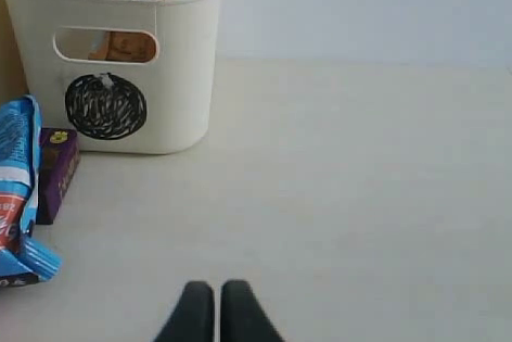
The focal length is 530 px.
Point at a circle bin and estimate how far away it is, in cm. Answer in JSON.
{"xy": [148, 108], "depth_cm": 44.1}
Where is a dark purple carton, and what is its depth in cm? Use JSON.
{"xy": [59, 142], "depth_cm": 43.1}
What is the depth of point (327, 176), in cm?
46.0
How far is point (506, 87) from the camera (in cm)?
61.6
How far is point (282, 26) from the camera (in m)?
0.637
